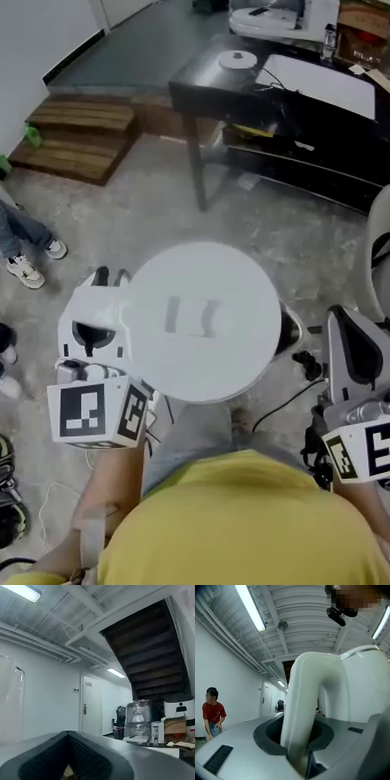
Of the pair the surface at (136, 657) and the surface at (83, 669), the one farther out is the surface at (83, 669).
Of the pair the surface at (27, 722) and the surface at (39, 673), the one farther out is the surface at (39, 673).
Of the pair the surface at (152, 725) and the surface at (90, 652), the one farther out is the surface at (90, 652).
The distance from the camera to the surface at (41, 708) comes out to 2.32 m.
